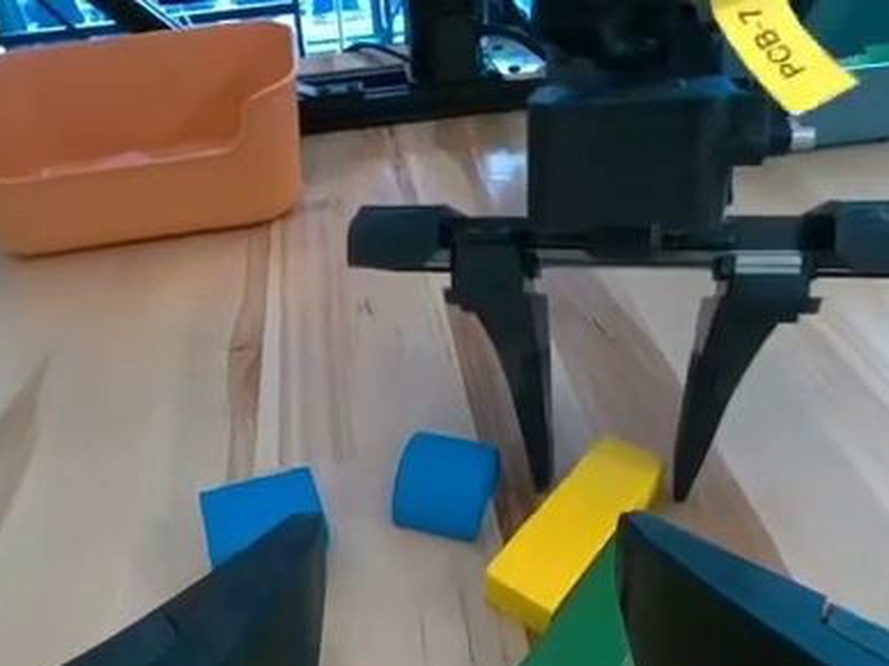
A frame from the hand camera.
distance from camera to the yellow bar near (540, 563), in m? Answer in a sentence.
Measured from the camera, the yellow bar near (540, 563) is 0.229 meters away.
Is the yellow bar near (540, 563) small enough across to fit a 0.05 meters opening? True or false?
true
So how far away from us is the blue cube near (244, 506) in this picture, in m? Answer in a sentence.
In camera coordinates, the blue cube near (244, 506) has a depth of 0.246 meters.
